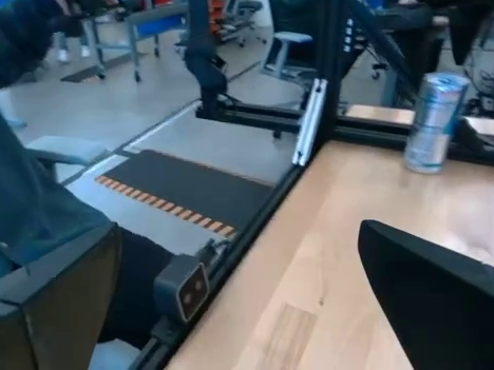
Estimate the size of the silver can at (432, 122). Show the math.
True size ≈ 13.9 cm
Edges: (418, 171), (448, 73)
Size in pixels = √((448 - 418)² + (171 - 73)²) = 102 px
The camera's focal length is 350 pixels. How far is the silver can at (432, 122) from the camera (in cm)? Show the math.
Distance = focal length · true size / size in pixels = 350 · 13.9 / 102 = 47.7 cm
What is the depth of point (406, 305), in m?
0.085
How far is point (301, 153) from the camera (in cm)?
56.7
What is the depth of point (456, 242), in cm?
38.5
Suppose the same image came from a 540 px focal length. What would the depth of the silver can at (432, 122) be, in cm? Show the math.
Distance = focal length · true size / size in pixels = 540 · 13.9 / 102 = 73.6 cm
